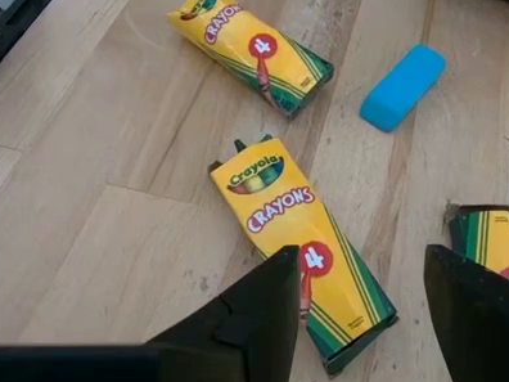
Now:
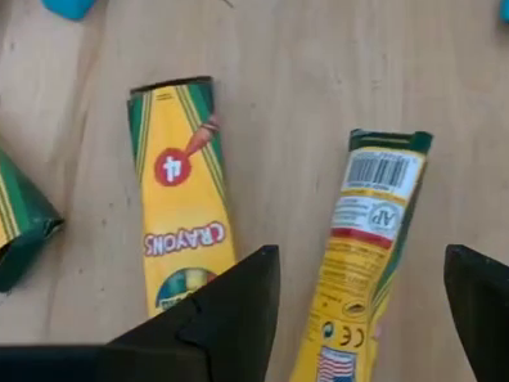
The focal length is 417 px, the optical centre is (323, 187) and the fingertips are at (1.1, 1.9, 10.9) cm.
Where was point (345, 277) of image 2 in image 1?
out of view
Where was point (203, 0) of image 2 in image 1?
[497, 140]
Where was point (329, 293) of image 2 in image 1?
out of view
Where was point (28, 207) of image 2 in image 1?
[381, 296]
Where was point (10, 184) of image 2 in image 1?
[363, 270]
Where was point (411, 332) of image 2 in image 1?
out of view
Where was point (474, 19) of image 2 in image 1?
out of view
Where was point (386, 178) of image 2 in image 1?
out of view
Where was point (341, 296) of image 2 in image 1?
out of view
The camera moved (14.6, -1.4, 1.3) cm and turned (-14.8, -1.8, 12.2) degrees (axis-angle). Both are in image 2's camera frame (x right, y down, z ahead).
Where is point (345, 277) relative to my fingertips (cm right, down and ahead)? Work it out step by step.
Same point in image 1: out of view, so can't triangulate
Depth by eye ~ 13.6 cm
Right of the camera = (x - centre x) * depth / focal length = (345 - 323) * 13.6 / 417 = 0.7 cm
Down from the camera = (y - centre y) * depth / focal length = (277 - 187) * 13.6 / 417 = 2.9 cm
Offset = (right, down, depth) - fingertips = (0.7, 2.9, 13.6) - (1.1, 1.9, 10.9) = (-0.4, 1.0, 2.7) cm
Between the fingers? no
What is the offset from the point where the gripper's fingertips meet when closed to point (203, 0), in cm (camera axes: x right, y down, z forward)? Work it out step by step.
Same point in image 1: (497, 140)
Lens distortion: small
Corrected for the turn = (497, 140) rotated by (14.8, 1.8, -12.2) degrees = (500, -18)
Shift in x = 500 - 203 = 297 px
Pixels from centre = 500 - 323 = 177 px
Depth = (focal length * move right - pixels from centre * move ahead) / shift = (417 * 14.6 - 177 * 1.3) / 297 = (6088.2 - 230.1) / 297 = 5858.1 / 297 = 19.7 cm
Right of the camera = (x - centre x) * depth / focal length = (203 - 323) * 19.7 / 417 = -5.7 cm
Down from the camera = (y - centre y) * depth / focal length = (0 - 187) * 19.7 / 417 = -8.8 cm
Offset = (right, down, depth) - fingertips = (-5.7, -8.8, 19.7) - (1.1, 1.9, 10.9) = (-6.8, -10.7, 8.8) cm
Between the fingers? no
